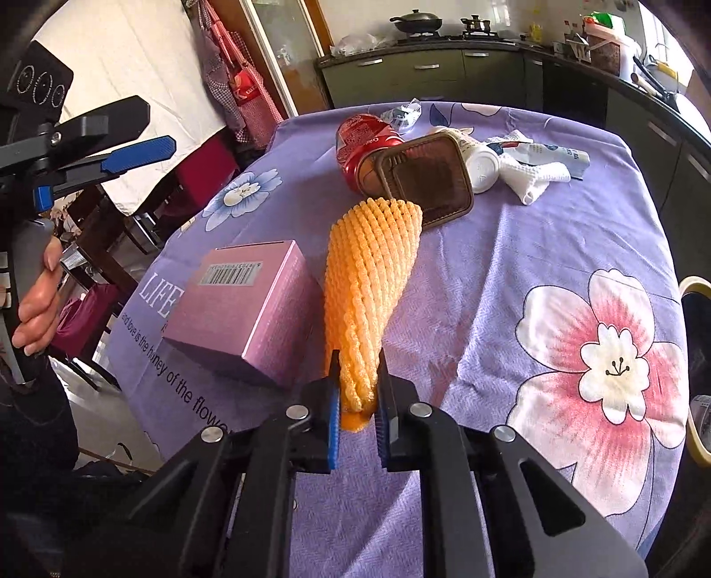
Operator: In this picture, how far from the camera is pixel (175, 160)?
A. 49.7 cm
B. 82.3 cm
Robot: B.
Operator: How much deeper does pixel (517, 166) sit in the image than pixel (458, 390)?
A. 26.8 cm
B. 6.0 cm
C. 16.3 cm
D. 9.9 cm
Robot: B.
Operator: what depth is pixel (364, 83) at
A. 61.0 cm
B. 134.0 cm
C. 647.7 cm
D. 294.6 cm
Robot: B.
Operator: Depth of pixel (423, 204) minus depth of pixel (333, 378)?
A. 5.3 cm
B. 1.4 cm
C. 10.1 cm
D. 2.7 cm
Robot: C.
Operator: What's the camera's distance to pixel (472, 262)?
A. 5.7 cm
B. 17.9 cm
C. 8.4 cm
D. 12.3 cm
Robot: B.
